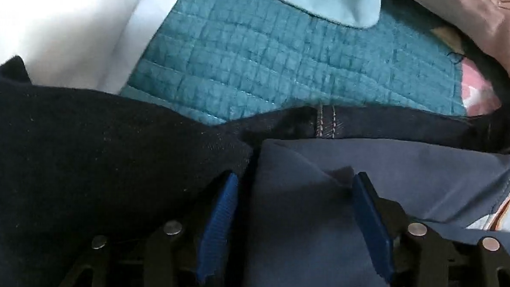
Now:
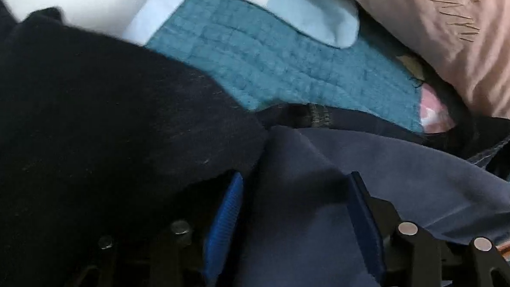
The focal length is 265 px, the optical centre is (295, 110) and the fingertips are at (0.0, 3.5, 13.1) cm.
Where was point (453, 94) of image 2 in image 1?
[497, 68]
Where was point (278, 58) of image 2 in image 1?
[290, 49]
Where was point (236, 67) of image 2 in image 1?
[239, 68]
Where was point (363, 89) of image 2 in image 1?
[393, 73]
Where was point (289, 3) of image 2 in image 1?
out of view
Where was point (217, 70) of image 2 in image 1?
[219, 75]
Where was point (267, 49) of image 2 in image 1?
[276, 42]
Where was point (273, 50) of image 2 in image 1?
[282, 42]
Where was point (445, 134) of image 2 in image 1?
[489, 117]
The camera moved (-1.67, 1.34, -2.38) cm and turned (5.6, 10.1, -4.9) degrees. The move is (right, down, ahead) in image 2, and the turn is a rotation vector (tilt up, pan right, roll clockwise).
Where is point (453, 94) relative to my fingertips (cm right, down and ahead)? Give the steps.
Same point in image 1: (497, 68)
Lens distortion: too large to triangulate
Depth by eye: about 26.3 cm
Right of the camera: about 18.1 cm
Down from the camera: about -1.8 cm
From the fingertips = (right, down, depth) - fingertips = (18.1, -1.8, 26.3) - (0.0, 3.5, 13.1) = (18.1, -5.3, 13.2) cm
Between the fingers? no
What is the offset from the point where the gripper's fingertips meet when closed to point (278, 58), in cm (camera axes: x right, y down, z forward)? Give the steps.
Same point in image 1: (290, 49)
Lens distortion: small
Without the rotation = (290, 49) rotated by (-5.6, -10.1, 4.9) degrees = (247, 73)
Parallax in x = 247 - 278 = -31 px
Pixels from centre = 247 - 295 = -48 px
Depth = (focal length * move right - pixels from centre * move ahead) / parallax = (265 * (-1.67) - (-48) * (-2.38)) / (-31) = (-442.55 - 114.24) / (-31) = -556.79 / (-31) = 18.0 cm
Right of the camera = (x - centre x) * depth / focal length = (278 - 295) * 18.0 / 265 = -1.2 cm
Down from the camera = (y - centre y) * depth / focal length = (58 - 110) * 18.0 / 265 = -3.5 cm
From the fingertips = (right, down, depth) - fingertips = (-1.2, -3.5, 18.0) - (0.0, 3.5, 13.1) = (-1.2, -7.0, 4.9) cm
Between the fingers? no
